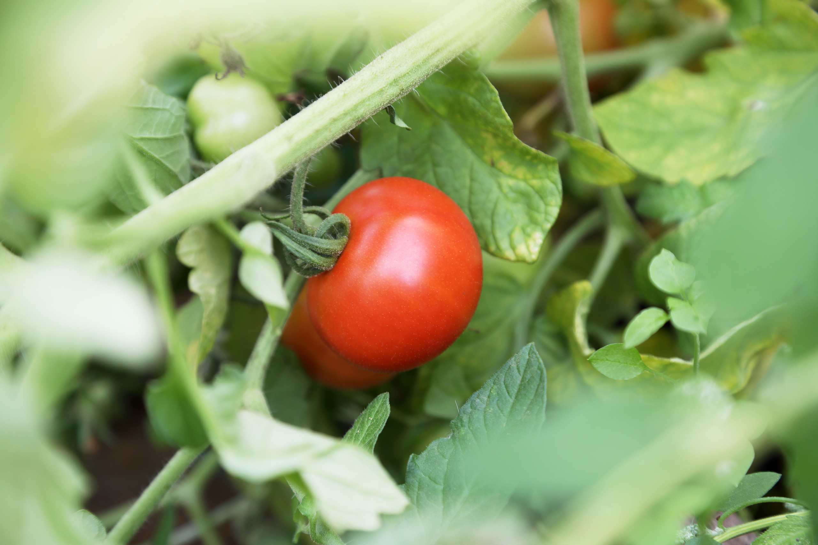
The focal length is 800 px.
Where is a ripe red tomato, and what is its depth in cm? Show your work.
Location: (397, 277)
Edge pixels: (365, 367), (432, 187)
Span in the image = sqrt((432 - 365)^2 + (367 - 187)^2) = 192 px
Physical span: about 6.2 cm
Depth = focal length * physical span / span in the image = 800 * 6.2 / 192 = 25.8 cm
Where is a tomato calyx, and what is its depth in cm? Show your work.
Location: (307, 236)
Edge pixels: (295, 168), (321, 272)
Span in the image = sqrt((321 - 295)^2 + (272 - 168)^2) = 107 px
Physical span: about 3.4 cm
Depth = focal length * physical span / span in the image = 800 * 3.4 / 107 = 25.4 cm
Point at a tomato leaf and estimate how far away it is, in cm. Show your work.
Location: (301, 453)
Edge pixels: (201, 390), (397, 512)
Span in the image = sqrt((397 - 201)^2 + (512 - 390)^2) = 231 px
Physical span: about 5.9 cm
Depth = focal length * physical span / span in the image = 800 * 5.9 / 231 = 20.4 cm
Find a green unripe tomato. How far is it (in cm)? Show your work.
Location: (230, 114)
Edge pixels: (193, 128), (272, 97)
Span in the image = sqrt((272 - 193)^2 + (128 - 97)^2) = 85 px
Physical span: about 3.1 cm
Depth = focal length * physical span / span in the image = 800 * 3.1 / 85 = 29.2 cm
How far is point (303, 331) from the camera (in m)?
0.327
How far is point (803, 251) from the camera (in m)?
0.169
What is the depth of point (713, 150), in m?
0.324
